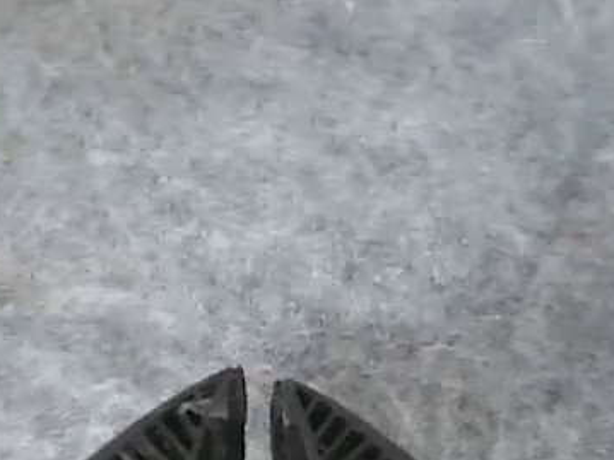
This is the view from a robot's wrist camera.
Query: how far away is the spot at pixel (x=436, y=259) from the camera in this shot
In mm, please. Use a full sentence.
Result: The estimated depth of the spot at pixel (x=436, y=259) from the camera is 160 mm.
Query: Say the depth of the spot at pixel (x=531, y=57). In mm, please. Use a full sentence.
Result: From the lens, the spot at pixel (x=531, y=57) is about 172 mm away.
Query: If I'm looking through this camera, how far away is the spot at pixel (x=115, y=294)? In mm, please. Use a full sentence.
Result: The depth of the spot at pixel (x=115, y=294) is 156 mm.
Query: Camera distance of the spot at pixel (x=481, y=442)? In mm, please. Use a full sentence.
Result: The depth of the spot at pixel (x=481, y=442) is 150 mm.
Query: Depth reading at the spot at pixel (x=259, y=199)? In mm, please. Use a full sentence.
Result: The spot at pixel (x=259, y=199) appears at a camera distance of 163 mm.
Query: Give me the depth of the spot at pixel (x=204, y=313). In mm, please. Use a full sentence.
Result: From where the picture was taken, the spot at pixel (x=204, y=313) is about 156 mm away.
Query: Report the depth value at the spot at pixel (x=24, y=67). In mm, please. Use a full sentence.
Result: The depth at the spot at pixel (x=24, y=67) is 168 mm.
